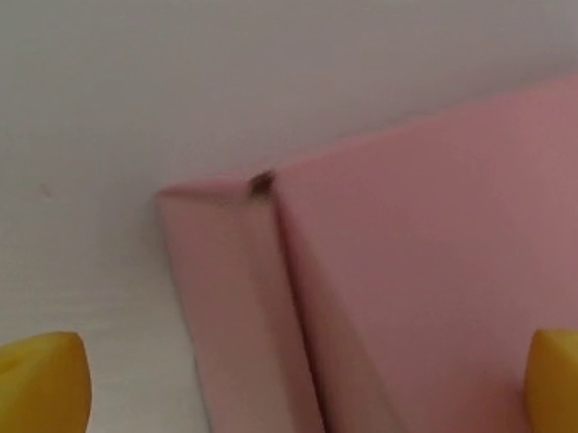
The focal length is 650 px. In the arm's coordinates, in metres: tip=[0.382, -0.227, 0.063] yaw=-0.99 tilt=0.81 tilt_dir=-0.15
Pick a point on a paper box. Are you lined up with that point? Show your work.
Paper box: pixel (368, 282)
Where the gripper would land if lowered straight down: (282, 349)
Offset right in the image ≈ 0.009 m
Offset up in the image ≈ 0.011 m
Image right, in the arm's axes = (cos(yaw), sin(yaw)) = (cos(-0.99), sin(-0.99)) = (0.549, -0.836)
Image up, in the arm's axes = (-sin(yaw), cos(yaw)) = (0.836, 0.549)
Move = offset right × image right + offset up × image up = 0.009 × (0.549, -0.836) + 0.011 × (0.836, 0.549) = (0.014, -0.001) m
Target = tip + move = (0.382, -0.227) + (0.014, -0.001) = (0.396, -0.228) m
Distance to move = √(0.014² + (-0.001)²) = 0.014 m
Lined up (within 0.02 m)? 0.014 < 0.02, so yes
